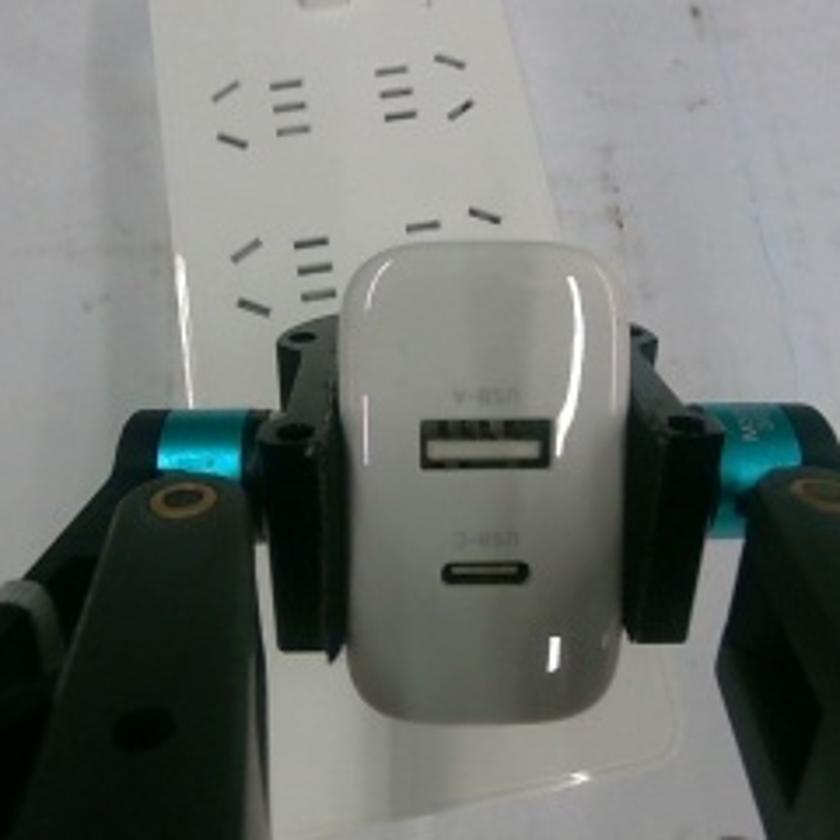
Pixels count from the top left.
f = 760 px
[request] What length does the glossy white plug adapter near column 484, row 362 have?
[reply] 60 millimeters
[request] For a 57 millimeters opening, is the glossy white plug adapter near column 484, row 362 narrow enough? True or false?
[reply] true
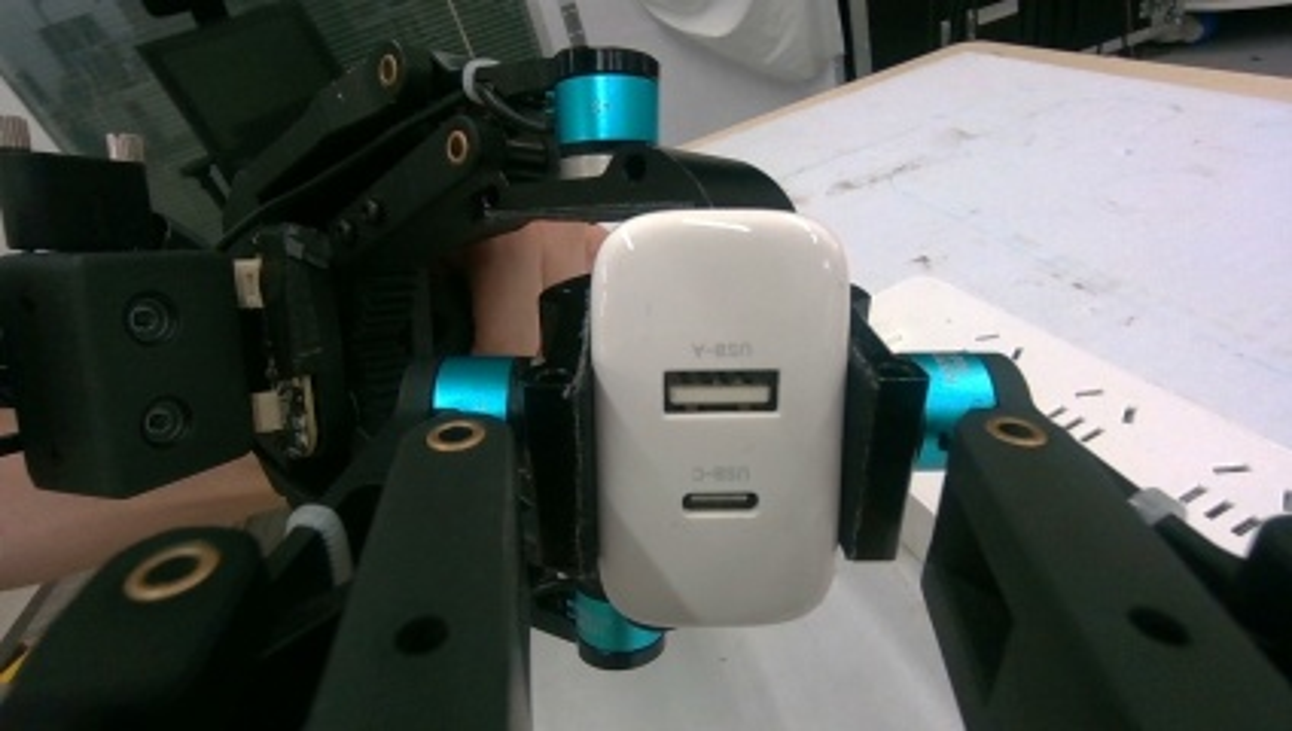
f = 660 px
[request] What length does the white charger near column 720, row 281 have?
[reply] 54 millimeters
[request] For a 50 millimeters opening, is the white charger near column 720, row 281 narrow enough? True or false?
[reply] true
